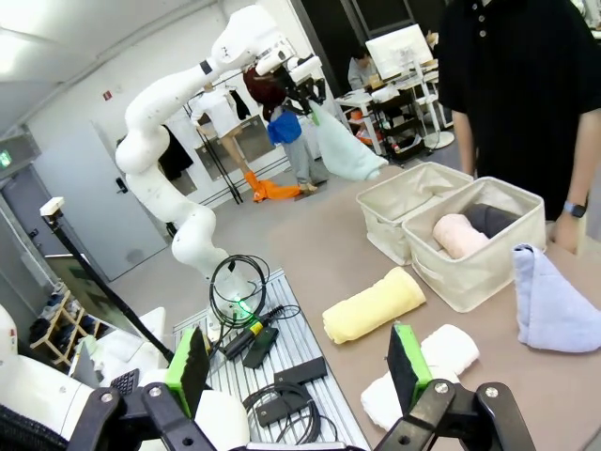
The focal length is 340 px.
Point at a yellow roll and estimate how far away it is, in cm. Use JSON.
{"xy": [395, 295], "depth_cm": 69.3}
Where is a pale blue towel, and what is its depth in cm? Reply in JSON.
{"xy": [558, 319], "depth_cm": 44.2}
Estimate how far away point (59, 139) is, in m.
3.40
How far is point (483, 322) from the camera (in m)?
0.60
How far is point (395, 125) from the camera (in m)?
3.28
